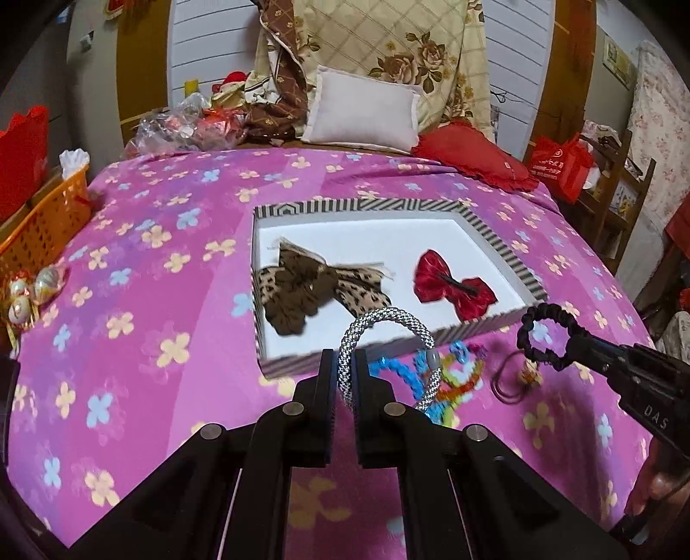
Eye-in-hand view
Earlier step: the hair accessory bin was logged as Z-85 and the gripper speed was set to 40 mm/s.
how far is it the leopard bow at pixel 315,286 to the red bow at pixel 453,288
Answer in cm.

15.1

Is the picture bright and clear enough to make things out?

Yes, well lit and fairly clear

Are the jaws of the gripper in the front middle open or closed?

Nearly closed

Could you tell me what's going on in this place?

A gripper is working over a bed with a pink and purple floral cover, where a shallow white box with a striped rim holds two hair bows. Colorful hair ties lie beside the box, and a second gripper at the right holds a black one. Pillows, bags and an orange basket sit around the bed.

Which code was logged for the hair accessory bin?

Z-85

Report the depth value at the pink bed cover at pixel 150,301. Answer in cm.

23.9

